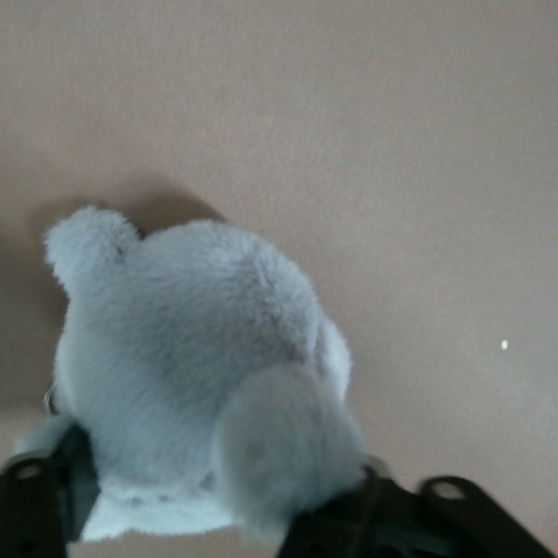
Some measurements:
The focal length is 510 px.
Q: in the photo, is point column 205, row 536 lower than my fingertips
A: yes
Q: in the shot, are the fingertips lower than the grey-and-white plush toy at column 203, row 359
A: yes
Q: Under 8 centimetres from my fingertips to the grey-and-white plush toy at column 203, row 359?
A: yes
